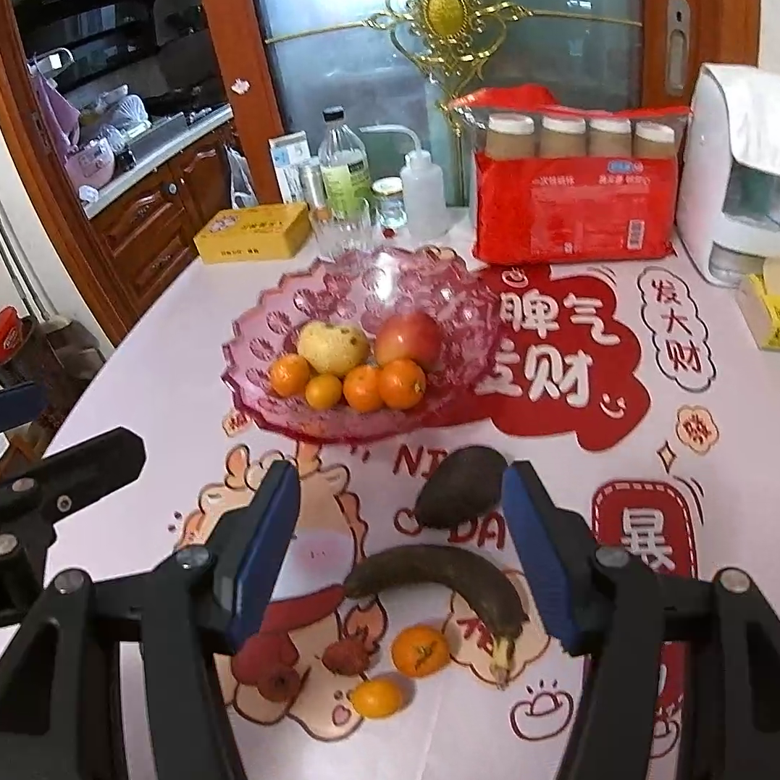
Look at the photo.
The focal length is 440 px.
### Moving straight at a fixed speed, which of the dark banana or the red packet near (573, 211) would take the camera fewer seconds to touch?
The dark banana.

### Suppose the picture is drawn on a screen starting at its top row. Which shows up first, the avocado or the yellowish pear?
The yellowish pear.

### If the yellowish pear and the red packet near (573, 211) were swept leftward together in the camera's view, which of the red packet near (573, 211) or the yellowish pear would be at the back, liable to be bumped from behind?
The red packet.

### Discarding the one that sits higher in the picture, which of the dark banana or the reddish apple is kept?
The dark banana.

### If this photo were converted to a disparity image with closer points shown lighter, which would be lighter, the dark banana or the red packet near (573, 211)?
The dark banana.

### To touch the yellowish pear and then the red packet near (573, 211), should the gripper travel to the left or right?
Right.

